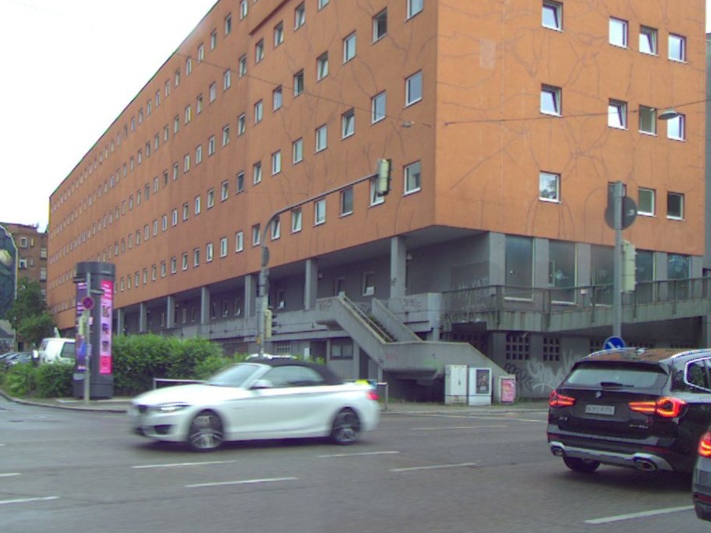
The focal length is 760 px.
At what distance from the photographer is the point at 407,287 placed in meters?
40.8

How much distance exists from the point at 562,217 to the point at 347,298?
10.7 metres

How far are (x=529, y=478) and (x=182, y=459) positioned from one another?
4.34 m

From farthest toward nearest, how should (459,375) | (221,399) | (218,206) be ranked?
(218,206), (459,375), (221,399)

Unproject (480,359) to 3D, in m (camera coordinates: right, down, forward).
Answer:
(4.94, 3.64, 31.81)

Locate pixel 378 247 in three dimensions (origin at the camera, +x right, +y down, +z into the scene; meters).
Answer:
(1.11, -0.94, 42.58)

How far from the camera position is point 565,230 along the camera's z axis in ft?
128

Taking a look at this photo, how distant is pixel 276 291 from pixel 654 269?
24.0 m

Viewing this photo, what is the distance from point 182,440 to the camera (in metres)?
11.9

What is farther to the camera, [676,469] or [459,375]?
[459,375]

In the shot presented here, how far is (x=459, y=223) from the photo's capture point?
35956mm

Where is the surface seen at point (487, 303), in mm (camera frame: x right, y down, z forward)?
(5776, 1665, 35819)

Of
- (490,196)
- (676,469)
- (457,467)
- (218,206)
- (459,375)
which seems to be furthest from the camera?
(218,206)

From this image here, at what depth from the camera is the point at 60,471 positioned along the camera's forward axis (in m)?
8.27

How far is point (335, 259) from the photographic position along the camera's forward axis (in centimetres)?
4711

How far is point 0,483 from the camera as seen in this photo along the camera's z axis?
734 centimetres

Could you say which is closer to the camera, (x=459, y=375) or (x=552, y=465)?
(x=552, y=465)

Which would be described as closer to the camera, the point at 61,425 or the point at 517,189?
the point at 61,425

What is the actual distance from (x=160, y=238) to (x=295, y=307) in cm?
2698

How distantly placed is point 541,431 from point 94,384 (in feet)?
65.3

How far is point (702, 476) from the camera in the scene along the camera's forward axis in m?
5.48

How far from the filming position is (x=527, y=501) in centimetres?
802

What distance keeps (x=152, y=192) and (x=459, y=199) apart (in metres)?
41.5
